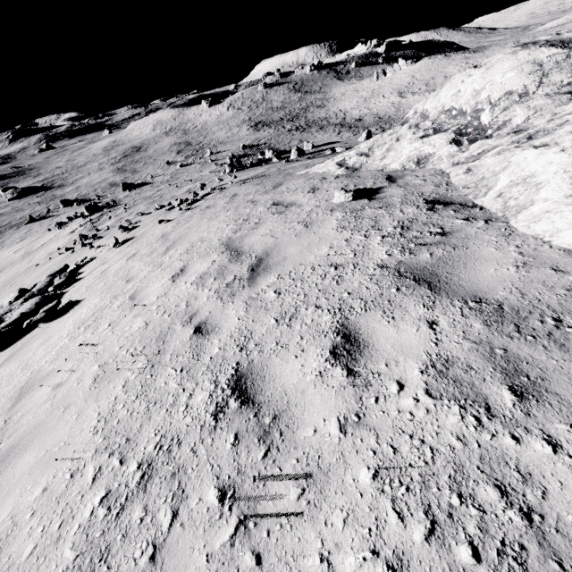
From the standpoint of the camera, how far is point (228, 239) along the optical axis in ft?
21.0

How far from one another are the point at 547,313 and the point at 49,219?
53.6m

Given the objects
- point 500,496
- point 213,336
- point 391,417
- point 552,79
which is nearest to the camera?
point 500,496

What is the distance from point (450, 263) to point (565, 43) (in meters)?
6.77

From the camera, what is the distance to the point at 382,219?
4.62 meters

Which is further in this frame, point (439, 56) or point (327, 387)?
point (439, 56)

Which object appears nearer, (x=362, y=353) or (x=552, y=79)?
(x=362, y=353)

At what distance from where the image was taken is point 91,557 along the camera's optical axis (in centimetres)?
195

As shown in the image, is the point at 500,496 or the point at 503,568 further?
the point at 500,496

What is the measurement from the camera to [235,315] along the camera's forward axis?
375cm

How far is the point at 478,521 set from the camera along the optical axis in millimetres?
1428

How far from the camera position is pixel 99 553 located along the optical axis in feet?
6.39

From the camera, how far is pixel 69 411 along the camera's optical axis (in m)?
3.36

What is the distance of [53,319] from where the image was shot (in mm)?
7043

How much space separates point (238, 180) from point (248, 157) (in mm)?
29962

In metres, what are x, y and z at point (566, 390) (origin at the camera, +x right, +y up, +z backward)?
(1.73, -0.64, -1.77)

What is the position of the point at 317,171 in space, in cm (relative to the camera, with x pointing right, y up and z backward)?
(111, 403, -1003)

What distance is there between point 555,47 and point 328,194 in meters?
5.34

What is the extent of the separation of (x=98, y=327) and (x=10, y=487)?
9.33ft

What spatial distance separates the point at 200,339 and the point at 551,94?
7.76m

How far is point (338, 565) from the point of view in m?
1.48

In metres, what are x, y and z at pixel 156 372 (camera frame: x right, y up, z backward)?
(-1.52, -1.01, -3.36)

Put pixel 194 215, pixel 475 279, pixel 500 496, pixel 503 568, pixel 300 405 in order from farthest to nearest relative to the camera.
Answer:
pixel 194 215
pixel 475 279
pixel 300 405
pixel 500 496
pixel 503 568
